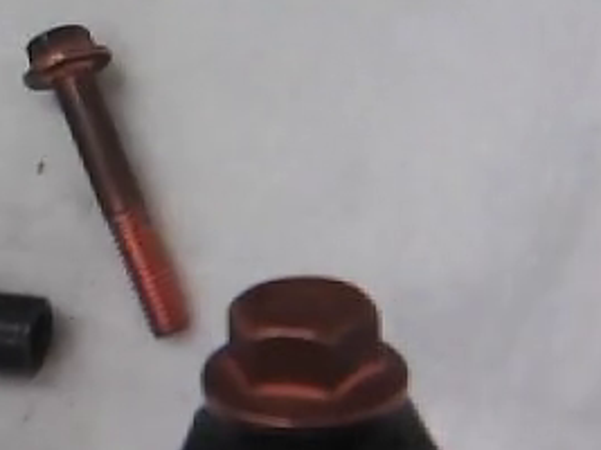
Any idea how far the bolt at (305, 347) is from point (3, 138)? Measure in millimetres. 167 millimeters
Which one is closer up, point (7, 347) or the bolt at (305, 347)? the bolt at (305, 347)
What depth does the camera see point (57, 295) at? Measure in millimetres. 243 millimeters
Give me the range from the camera to point (113, 52). Measure in millimetres. 251 millimeters
I need the actual distance from point (7, 347) to point (48, 268), not the on-screen one. Measure in millimetres. 24 millimeters
distance camera point (48, 268)
Measure in millimetres. 244 millimeters
Please give distance of point (124, 264) from point (113, 52). Measure in millimetres. 51 millimeters
Along the viewing direction, how far away is point (471, 255)? Measure in millimetres. 242 millimeters
